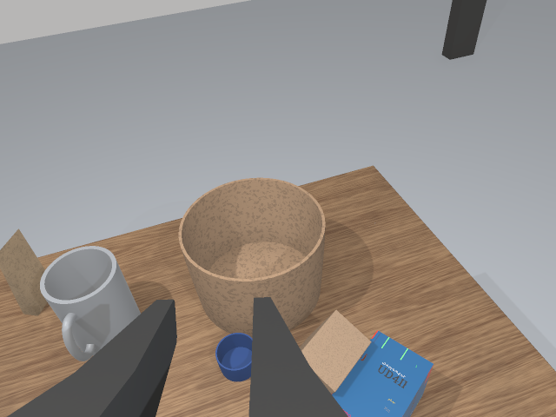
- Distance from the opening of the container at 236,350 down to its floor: 2.7 centimetres
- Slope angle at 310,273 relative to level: 88 degrees
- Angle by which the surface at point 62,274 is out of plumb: 0 degrees
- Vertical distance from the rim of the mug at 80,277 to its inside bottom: 10.6 centimetres
